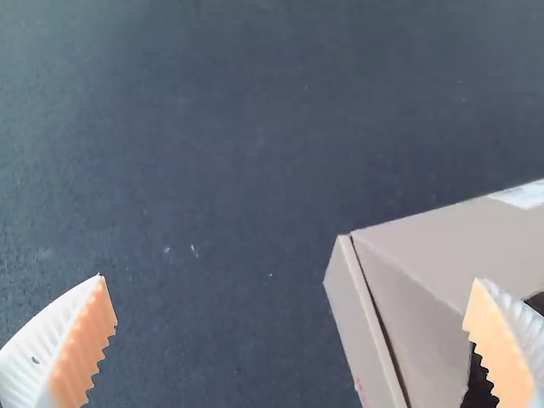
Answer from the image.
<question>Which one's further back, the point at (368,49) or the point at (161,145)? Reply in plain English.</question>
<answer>The point at (368,49) is more distant.</answer>
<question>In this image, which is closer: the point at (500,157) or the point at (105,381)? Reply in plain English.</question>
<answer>Looks like the point at (105,381).</answer>
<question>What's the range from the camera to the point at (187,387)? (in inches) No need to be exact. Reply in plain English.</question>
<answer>Around 12 in.</answer>
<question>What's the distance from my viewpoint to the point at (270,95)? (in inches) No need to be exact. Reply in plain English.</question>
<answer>About 16 in.</answer>
